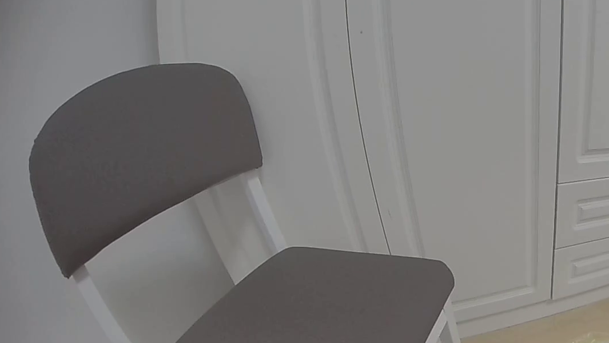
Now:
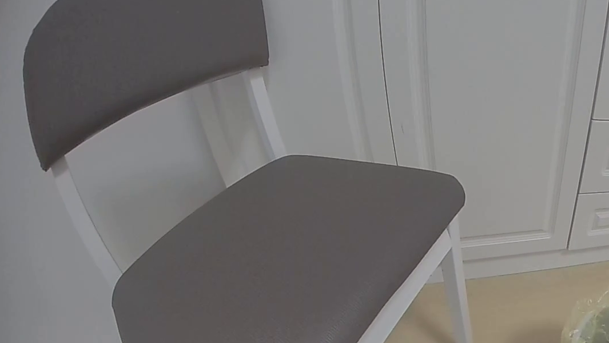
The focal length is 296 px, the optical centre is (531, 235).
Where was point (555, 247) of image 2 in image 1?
[539, 298]
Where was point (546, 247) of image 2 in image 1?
[532, 300]
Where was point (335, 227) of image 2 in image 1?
[349, 319]
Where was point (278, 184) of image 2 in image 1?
[287, 279]
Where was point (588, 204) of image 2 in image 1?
[565, 256]
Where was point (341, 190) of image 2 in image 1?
[347, 283]
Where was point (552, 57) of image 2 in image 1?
[515, 135]
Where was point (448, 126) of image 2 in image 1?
[430, 207]
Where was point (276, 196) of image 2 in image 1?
[288, 290]
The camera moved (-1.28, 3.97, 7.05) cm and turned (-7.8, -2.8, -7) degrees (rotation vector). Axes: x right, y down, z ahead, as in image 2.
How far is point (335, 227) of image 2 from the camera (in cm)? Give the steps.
Same point in image 1: (349, 319)
Lens distortion: too large to triangulate
Estimated depth: about 27.2 cm
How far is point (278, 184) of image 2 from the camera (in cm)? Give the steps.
Same point in image 1: (287, 279)
Lens distortion: too large to triangulate
Estimated depth: about 33.0 cm
